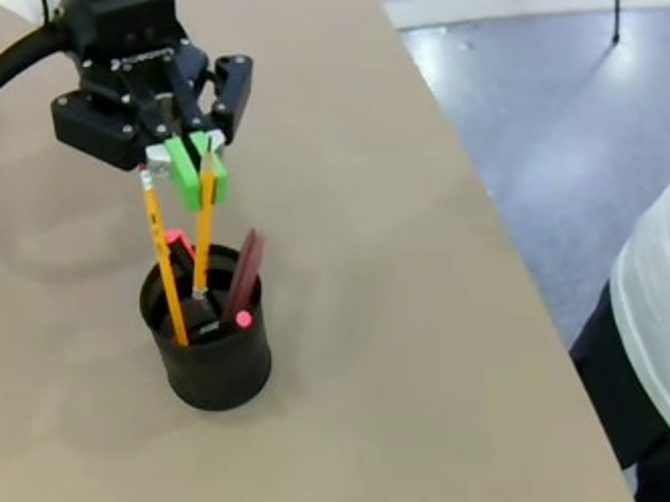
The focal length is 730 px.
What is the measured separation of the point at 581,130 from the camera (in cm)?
207.9

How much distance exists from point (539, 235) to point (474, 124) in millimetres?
426

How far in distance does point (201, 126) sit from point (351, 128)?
0.32 m

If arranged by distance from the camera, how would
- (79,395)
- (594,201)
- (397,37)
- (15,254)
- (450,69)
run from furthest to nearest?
(450,69)
(594,201)
(397,37)
(15,254)
(79,395)

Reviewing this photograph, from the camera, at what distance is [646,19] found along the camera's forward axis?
2454 mm

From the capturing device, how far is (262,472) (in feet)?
1.66

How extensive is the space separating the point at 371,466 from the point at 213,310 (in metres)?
0.16

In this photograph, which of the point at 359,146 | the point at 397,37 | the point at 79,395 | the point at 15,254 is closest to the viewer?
the point at 79,395

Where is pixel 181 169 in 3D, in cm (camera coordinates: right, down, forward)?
(-8.3, -4.6, 39.5)

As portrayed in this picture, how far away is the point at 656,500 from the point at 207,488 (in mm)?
522

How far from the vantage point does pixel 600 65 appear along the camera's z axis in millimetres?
2276

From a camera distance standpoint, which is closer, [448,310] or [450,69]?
[448,310]

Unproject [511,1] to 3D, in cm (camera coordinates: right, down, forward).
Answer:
(63.0, -90.0, 248.8)

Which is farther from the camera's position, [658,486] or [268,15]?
[268,15]

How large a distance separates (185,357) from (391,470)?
6.58 inches

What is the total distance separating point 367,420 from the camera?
53.0 cm

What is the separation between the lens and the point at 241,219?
25.46 inches

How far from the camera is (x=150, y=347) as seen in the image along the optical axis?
0.57 m

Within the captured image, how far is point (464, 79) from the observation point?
87.06 inches

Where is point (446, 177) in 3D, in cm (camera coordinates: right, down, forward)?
(10.3, -6.9, 67.6)

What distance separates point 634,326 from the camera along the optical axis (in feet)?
2.18

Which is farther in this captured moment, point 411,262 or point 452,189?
point 452,189

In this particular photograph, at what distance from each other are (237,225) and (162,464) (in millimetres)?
226
